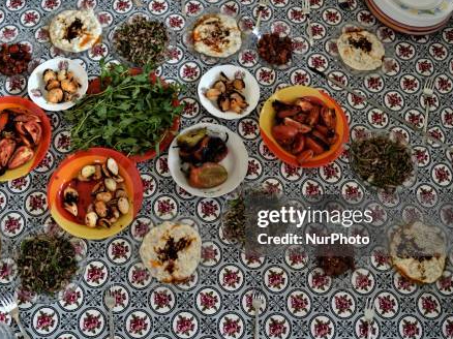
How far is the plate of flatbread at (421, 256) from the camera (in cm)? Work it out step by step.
Endpoints: (418, 220), (419, 282)
Real span ≈ 20.8 cm
Apparent span = √((419 - 418)² + (282 - 220)²) = 62 px
Focal length ≈ 500 px
Distance = focal length · real span / apparent span = 500 · 20.8 / 62 = 167.7 cm
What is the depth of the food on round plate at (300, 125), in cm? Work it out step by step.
Endpoints: (271, 129), (336, 129)
Real span ≈ 22.7 cm
Apparent span = 336 - 271 = 65 px
Distance = focal length · real span / apparent span = 500 · 22.7 / 65 = 174.6 cm
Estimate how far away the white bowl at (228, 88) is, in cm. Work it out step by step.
Endpoints: (197, 92), (260, 92)
Real span ≈ 23.1 cm
Apparent span = 260 - 197 = 63 px
Distance = focal length · real span / apparent span = 500 · 23.1 / 63 = 183.3 cm
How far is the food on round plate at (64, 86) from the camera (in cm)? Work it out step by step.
Endpoints: (43, 85), (81, 85)
Real span ≈ 13.5 cm
Apparent span = 81 - 43 = 38 px
Distance = focal length · real span / apparent span = 500 · 13.5 / 38 = 177.6 cm
